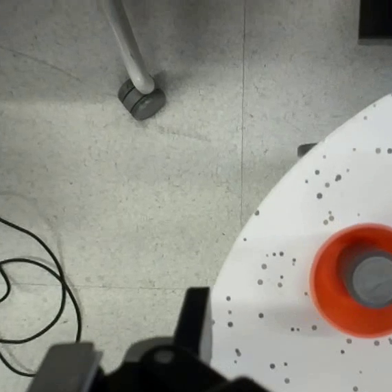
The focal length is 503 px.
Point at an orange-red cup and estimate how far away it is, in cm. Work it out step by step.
Location: (373, 322)
Endpoints: (377, 224), (379, 336)
Apparent size = sqrt((379 - 377)^2 + (336 - 224)^2) = 112 px
Actual size: about 5.8 cm
Distance from the camera = focal length * actual size / apparent size = 503 * 5.8 / 112 = 26.0 cm
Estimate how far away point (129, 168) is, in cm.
87.3
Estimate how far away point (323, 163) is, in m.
0.286
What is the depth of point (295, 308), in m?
0.298
